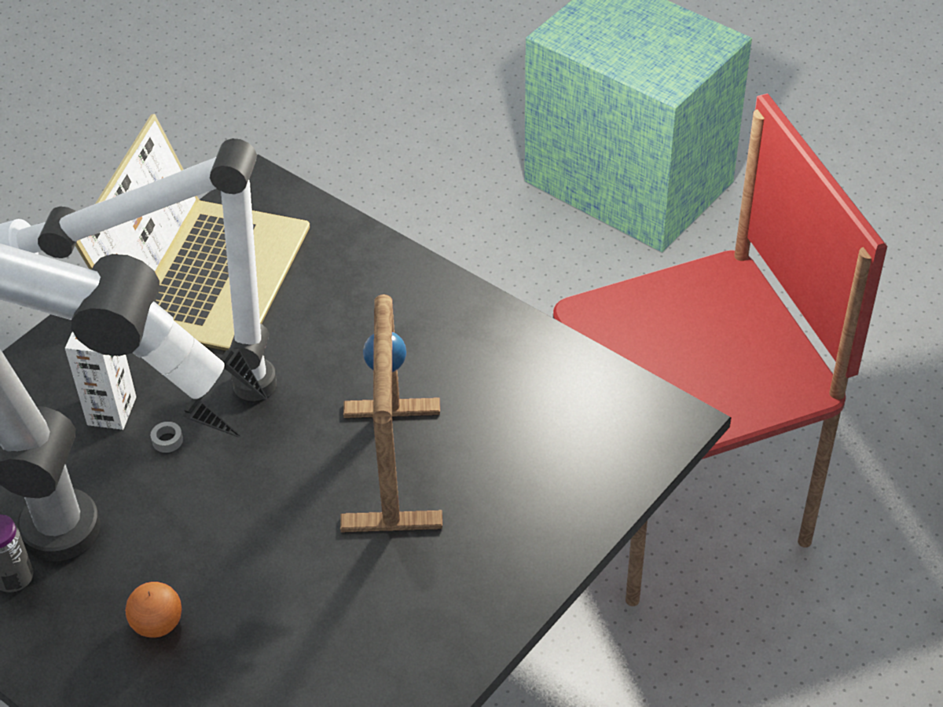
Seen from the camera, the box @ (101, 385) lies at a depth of 9 feet.
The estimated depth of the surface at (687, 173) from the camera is 13 feet.
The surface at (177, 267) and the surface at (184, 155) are 4 feet apart.
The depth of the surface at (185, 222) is 10 feet.
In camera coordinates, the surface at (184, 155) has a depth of 14 feet.
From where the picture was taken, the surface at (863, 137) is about 14 feet away.
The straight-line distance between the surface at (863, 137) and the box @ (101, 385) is 7 feet.
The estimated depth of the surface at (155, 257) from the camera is 10 feet.
